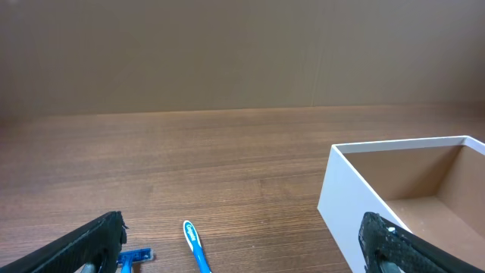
[request] How far apart sideways are the gripper tips and the box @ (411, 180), and in what direction?
[reply] right: 0.231 meters
[request] remaining TCP advance to the blue toothbrush @ (191, 234)?
[reply] about 0.134 meters
[request] Is the blue toothbrush @ (191, 234) left or right of the robot hand?
[reply] left
[request] Along the gripper's forward direction, how far do the fingertips have left to the box?
[reply] about 0.203 meters
[request] In the end effector's frame, what's the up/down move from the current aim to the blue toothbrush @ (191, 234)?
[reply] down: 0.153 meters
